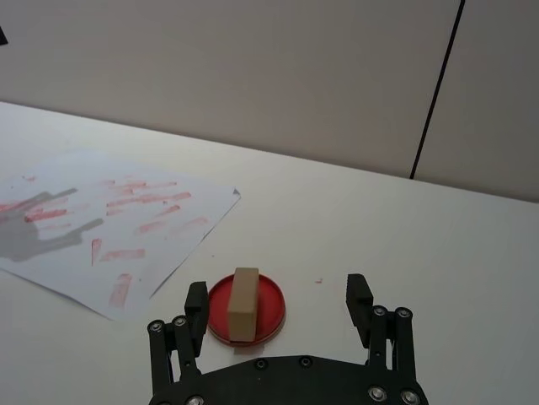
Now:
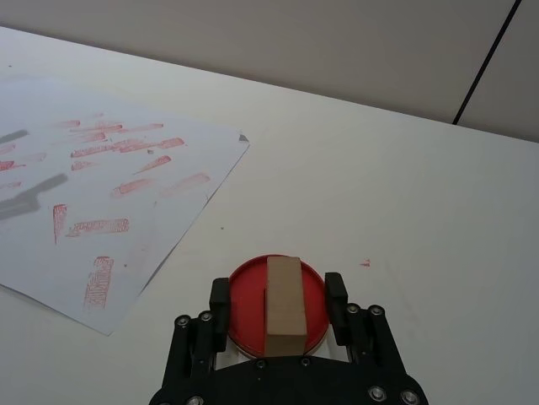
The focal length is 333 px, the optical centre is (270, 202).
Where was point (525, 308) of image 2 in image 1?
[440, 312]
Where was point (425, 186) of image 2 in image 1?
[375, 224]
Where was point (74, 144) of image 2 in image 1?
[110, 197]
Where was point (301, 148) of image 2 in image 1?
[280, 198]
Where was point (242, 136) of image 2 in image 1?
[235, 190]
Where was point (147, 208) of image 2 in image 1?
[159, 242]
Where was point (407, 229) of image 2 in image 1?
[355, 256]
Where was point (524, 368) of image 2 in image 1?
[430, 353]
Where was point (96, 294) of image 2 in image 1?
[118, 299]
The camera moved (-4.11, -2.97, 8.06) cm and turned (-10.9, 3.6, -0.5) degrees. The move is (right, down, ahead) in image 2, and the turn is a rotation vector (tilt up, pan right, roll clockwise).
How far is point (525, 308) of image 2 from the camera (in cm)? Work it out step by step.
In image 1: (440, 312)
Lens distortion: small
Corrected for the turn = (440, 312) rotated by (10.9, -3.6, 0.5) degrees = (407, 244)
Parallax in x = 407 − 525 = -118 px
Pixels from centre = 407 − 270 = 137 px
Depth = (focal length × move right − pixels from centre × move ahead) ÷ parallax = (333 × (-4.11) − 137 × 8.06) ÷ (-118) = (-1368.63 − 1104.22) ÷ (-118) = -2472.85 ÷ (-118) = 21.0 cm
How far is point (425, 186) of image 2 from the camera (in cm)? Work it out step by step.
In image 1: (375, 224)
Lens distortion: small
Corrected for the turn = (375, 224) rotated by (10.9, -3.6, 0.5) degrees = (353, 161)
Parallax in x = 353 − 425 = -72 px
Pixels from centre = 353 − 270 = 83 px
Depth = (focal length × move right − pixels from centre × move ahead) ÷ parallax = (333 × (-4.11) − 83 × 8.06) ÷ (-72) = (-1368.63 − 668.98) ÷ (-72) = -2037.61 ÷ (-72) = 28.3 cm
